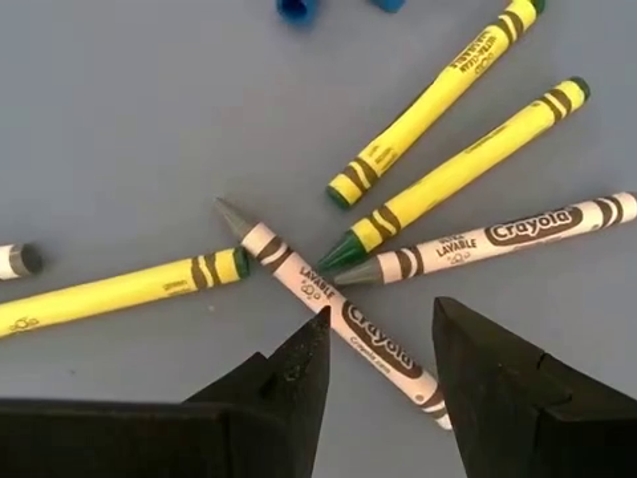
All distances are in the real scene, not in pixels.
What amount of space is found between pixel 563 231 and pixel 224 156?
0.321 ft

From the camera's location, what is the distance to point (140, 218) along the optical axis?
11.8 centimetres

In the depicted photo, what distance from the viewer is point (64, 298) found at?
0.363 feet

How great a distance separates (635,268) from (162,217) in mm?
141

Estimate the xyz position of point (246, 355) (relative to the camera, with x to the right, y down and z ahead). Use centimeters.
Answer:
(-2.0, 3.2, 12.0)

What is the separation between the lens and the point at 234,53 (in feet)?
0.40

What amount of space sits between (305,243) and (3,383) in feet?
0.29

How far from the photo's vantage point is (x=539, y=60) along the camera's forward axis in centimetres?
12.7

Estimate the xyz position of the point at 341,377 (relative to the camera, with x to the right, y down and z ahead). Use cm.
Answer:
(0.7, 3.9, 12.1)

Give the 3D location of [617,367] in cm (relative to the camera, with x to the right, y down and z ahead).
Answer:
(9.2, 3.9, 12.7)

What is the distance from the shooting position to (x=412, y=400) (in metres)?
0.12

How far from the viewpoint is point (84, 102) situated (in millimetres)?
118

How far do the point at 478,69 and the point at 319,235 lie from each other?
6.5 centimetres

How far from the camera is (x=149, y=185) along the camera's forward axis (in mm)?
119

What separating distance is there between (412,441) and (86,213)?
111mm

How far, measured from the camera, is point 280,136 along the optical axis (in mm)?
121

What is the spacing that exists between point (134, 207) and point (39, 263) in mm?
29

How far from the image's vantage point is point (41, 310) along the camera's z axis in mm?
110
